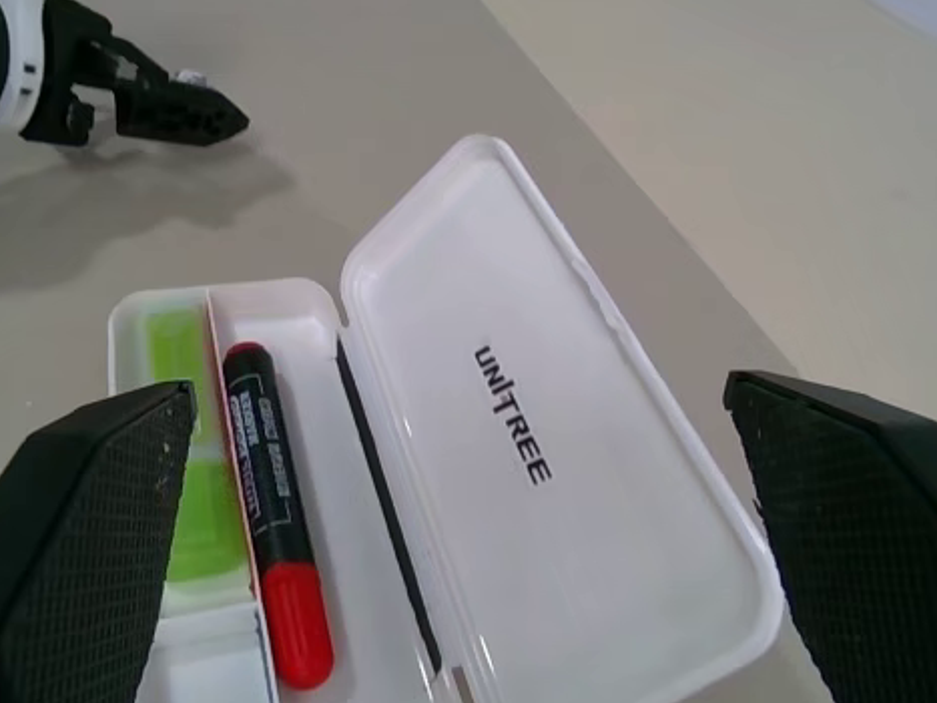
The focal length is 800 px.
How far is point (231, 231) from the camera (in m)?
0.38
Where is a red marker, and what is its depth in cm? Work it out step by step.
Location: (265, 471)
Edges: (249, 521), (302, 511)
Size in the image = √((302 - 249)² + (521 - 511)²) = 54 px
Physical size ≈ 1.6 cm
Distance = focal length × physical size / size in the image = 800 × 1.6 / 54 = 23.7 cm
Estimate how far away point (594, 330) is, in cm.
22.8
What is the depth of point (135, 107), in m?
0.37
